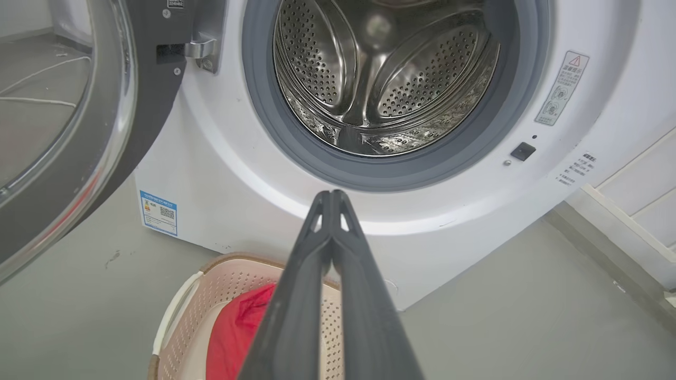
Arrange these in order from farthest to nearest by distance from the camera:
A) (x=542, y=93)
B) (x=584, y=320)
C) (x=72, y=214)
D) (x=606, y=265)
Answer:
1. (x=606, y=265)
2. (x=584, y=320)
3. (x=542, y=93)
4. (x=72, y=214)

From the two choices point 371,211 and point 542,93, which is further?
point 371,211

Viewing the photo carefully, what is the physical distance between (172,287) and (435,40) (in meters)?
0.82

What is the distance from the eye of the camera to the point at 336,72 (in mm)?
720

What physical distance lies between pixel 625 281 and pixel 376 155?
5.282ft

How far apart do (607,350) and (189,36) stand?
1.42 meters

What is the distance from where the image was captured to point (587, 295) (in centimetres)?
102.1

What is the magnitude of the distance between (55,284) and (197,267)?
227mm

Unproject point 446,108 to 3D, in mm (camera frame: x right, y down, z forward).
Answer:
(281, -192, 680)

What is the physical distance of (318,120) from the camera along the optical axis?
0.74m

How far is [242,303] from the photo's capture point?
0.41 m

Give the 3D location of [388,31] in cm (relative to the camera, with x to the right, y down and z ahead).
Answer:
(12.7, -38.5, 66.1)

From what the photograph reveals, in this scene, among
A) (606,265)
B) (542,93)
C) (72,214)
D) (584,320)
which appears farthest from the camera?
(606,265)

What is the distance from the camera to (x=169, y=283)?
489mm

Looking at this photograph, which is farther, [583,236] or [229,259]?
[583,236]

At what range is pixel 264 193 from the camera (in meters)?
0.42

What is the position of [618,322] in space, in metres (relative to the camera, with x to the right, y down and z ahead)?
(1.113, 0.562, 0.967)

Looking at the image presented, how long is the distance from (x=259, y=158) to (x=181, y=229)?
0.845ft

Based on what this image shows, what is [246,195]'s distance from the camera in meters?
0.42

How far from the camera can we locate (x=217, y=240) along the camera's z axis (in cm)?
51.4

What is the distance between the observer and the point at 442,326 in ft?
2.17

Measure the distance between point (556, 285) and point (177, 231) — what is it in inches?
51.49
